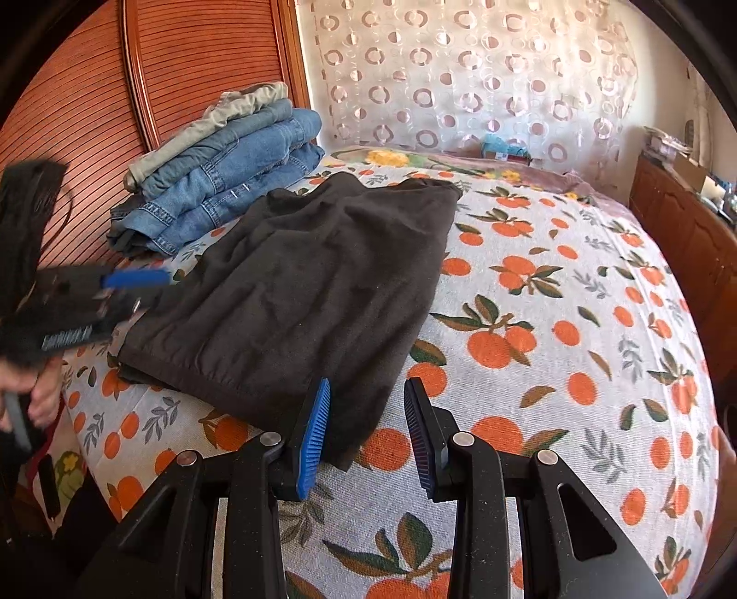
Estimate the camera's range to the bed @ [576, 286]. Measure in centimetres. 17.7 centimetres
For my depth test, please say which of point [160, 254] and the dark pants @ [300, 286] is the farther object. point [160, 254]
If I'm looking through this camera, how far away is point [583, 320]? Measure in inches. 6.1 inches
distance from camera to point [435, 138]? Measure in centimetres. 168.1 centimetres
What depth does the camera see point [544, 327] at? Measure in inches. 6.1 inches
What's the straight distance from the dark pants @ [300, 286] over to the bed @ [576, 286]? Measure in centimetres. 20.7 centimetres
